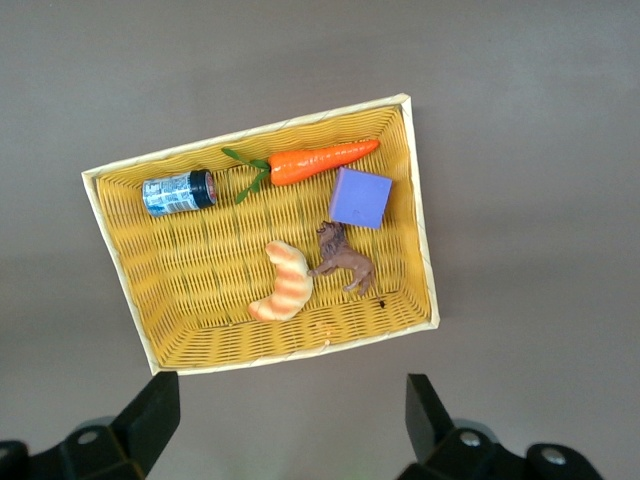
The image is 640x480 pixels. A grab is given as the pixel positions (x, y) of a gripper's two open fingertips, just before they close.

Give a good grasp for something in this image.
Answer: [[326, 188], [389, 204]]

